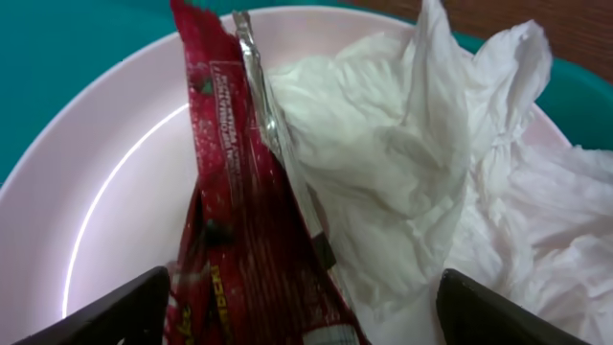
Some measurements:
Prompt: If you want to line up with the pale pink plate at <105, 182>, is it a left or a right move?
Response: Left.

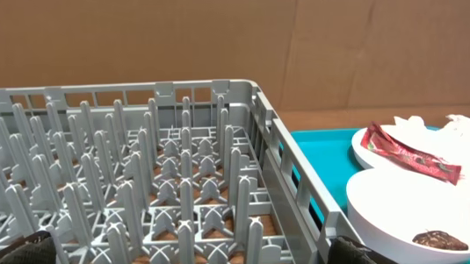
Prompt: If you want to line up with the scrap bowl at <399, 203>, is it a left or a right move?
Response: Right.

